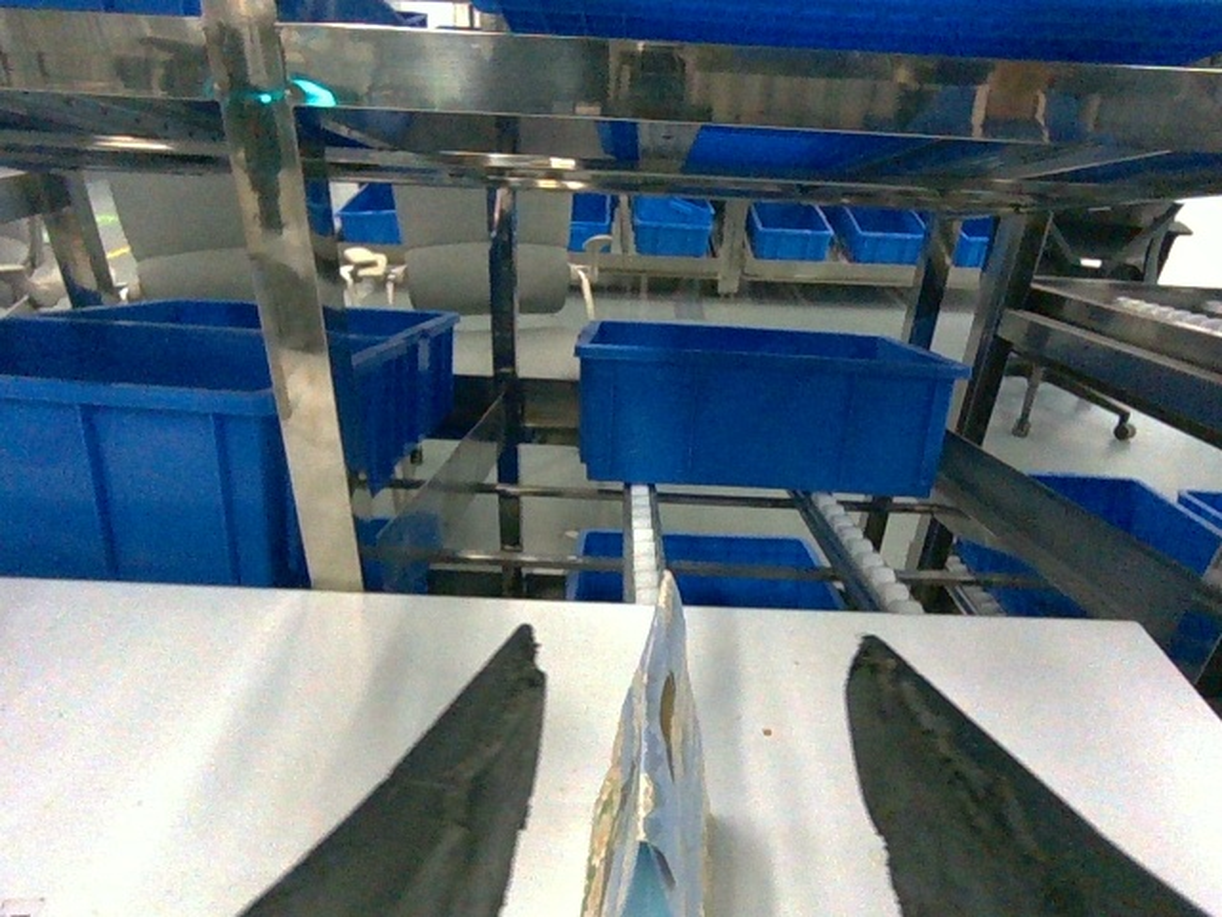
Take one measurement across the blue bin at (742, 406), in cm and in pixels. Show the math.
Physical span ≈ 44.3 cm
Edge pixels: (580, 399), (944, 416)
Apparent span = √((944 − 580)² + (416 − 399)²) = 364 px
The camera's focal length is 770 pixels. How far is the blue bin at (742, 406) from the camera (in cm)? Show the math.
Distance from the camera = focal length × physical span ÷ apparent span = 770 × 44.3 ÷ 364 = 93.7 cm
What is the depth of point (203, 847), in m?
0.369
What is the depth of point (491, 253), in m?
1.099
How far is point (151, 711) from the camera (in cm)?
43.9
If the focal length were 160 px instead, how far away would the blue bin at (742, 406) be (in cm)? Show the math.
Distance from the camera = focal length × physical span ÷ apparent span = 160 × 44.3 ÷ 364 = 19.5 cm
